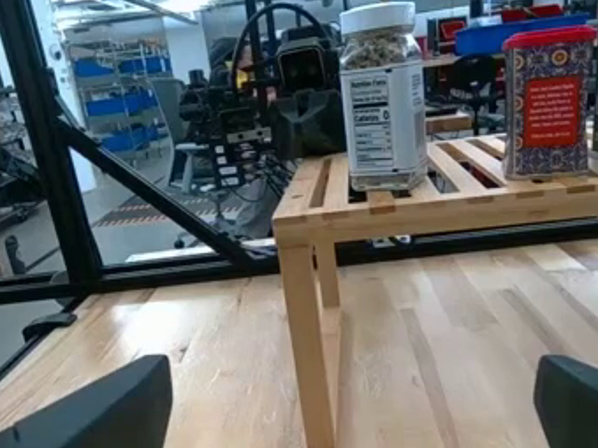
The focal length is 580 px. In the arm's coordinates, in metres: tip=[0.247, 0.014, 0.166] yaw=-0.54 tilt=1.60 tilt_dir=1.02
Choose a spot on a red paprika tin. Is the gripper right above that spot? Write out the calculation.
Red paprika tin: pixel (549, 55)
Spot straight below the gripper: below the image
Offset right in the image: about 0.133 m
Offset up in the image: about 0.244 m
Image right, in the arm's axes = (cos(yaw), sin(yaw)) = (cos(-0.54), sin(-0.54)) = (0.858, -0.514)
Image up, in the arm's axes = (-sin(yaw), cos(yaw)) = (0.514, 0.858)
Move = offset right * image right + offset up * image up = 0.133 * (0.858, -0.514) + 0.244 * (0.514, 0.858) = (0.240, 0.141) m
New position = tip + move = (0.247, 0.014) + (0.240, 0.141) = (0.487, 0.155) m
Length of the move = sqrt(0.240^2 + 0.141^2) = 0.278 m
Lined up (within 0.02 m)? 0.278 >= 0.02, so no
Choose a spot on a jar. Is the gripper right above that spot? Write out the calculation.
Jar: pixel (382, 57)
Spot straight below the gripper: below the image
Offset right in the image: about 0.044 m
Offset up in the image: about 0.265 m
Image right, in the arm's axes = (cos(yaw), sin(yaw)) = (cos(-0.54), sin(-0.54)) = (0.858, -0.514)
Image up, in the arm's axes = (-sin(yaw), cos(yaw)) = (0.514, 0.858)
Move = offset right * image right + offset up * image up = 0.044 * (0.858, -0.514) + 0.265 * (0.514, 0.858) = (0.174, 0.205) m
New position = tip + move = (0.247, 0.014) + (0.174, 0.205) = (0.421, 0.219) m
Length of the move = sqrt(0.174^2 + 0.205^2) = 0.269 m
Lined up (within 0.02 m)? 0.269 >= 0.02, so no
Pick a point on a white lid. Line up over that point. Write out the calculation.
White lid: pixel (389, 13)
Spot straight below the gripper: below the image
Offset right in the image: about 0.049 m
Offset up in the image: about 0.261 m
Image right, in the arm's axes = (cos(yaw), sin(yaw)) = (cos(-0.54), sin(-0.54)) = (0.858, -0.514)
Image up, in the arm's axes = (-sin(yaw), cos(yaw)) = (0.514, 0.858)
Move = offset right * image right + offset up * image up = 0.049 * (0.858, -0.514) + 0.261 * (0.514, 0.858) = (0.176, 0.199) m
New position = tip + move = (0.247, 0.014) + (0.176, 0.199) = (0.423, 0.213) m
Length of the move = sqrt(0.176^2 + 0.199^2) = 0.266 m
Already lined up (within 0.02 m)? 0.266 >= 0.02, so no
